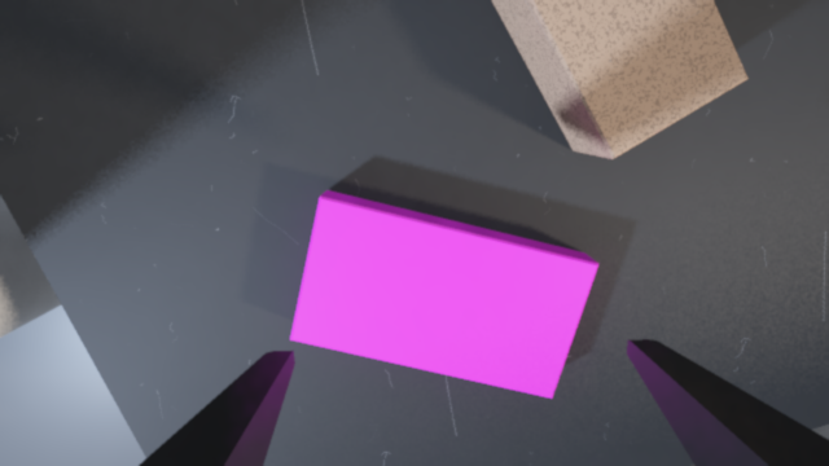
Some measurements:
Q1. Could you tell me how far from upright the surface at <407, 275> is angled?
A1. About 90°

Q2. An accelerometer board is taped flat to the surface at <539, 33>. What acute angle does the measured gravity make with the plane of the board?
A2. About 1°

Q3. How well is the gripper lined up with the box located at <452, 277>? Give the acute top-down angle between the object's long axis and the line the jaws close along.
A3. About 16°

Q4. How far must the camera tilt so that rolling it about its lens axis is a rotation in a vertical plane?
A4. About 77°

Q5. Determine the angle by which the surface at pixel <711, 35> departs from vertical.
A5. About 90°

